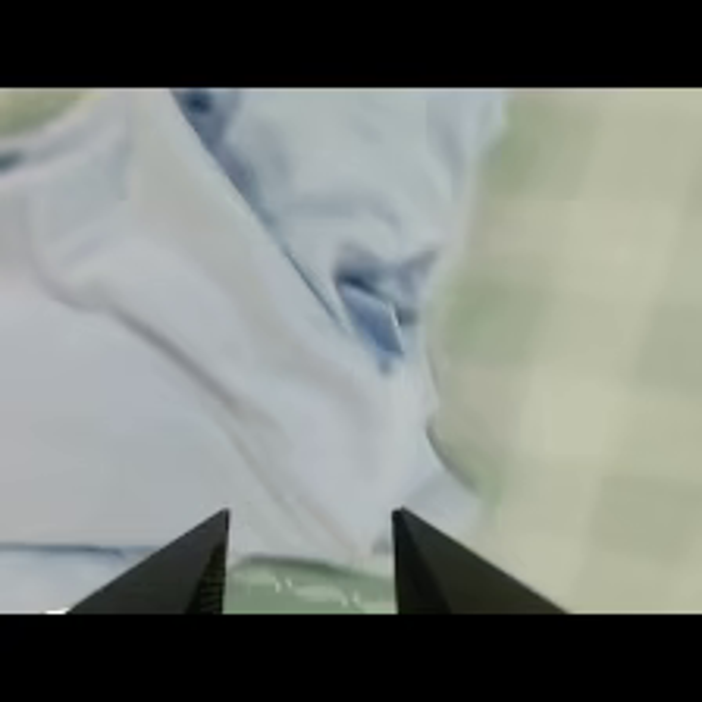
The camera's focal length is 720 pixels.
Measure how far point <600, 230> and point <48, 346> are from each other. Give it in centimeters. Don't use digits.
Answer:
Twenty-seven centimetres
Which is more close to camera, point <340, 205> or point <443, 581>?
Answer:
Point <443, 581>
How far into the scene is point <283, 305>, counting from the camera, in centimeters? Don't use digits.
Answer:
Thirty-four centimetres
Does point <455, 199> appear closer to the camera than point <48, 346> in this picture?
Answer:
Yes
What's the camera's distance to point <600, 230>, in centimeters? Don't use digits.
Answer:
Thirty centimetres
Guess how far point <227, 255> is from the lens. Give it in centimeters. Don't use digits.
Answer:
Thirty-five centimetres
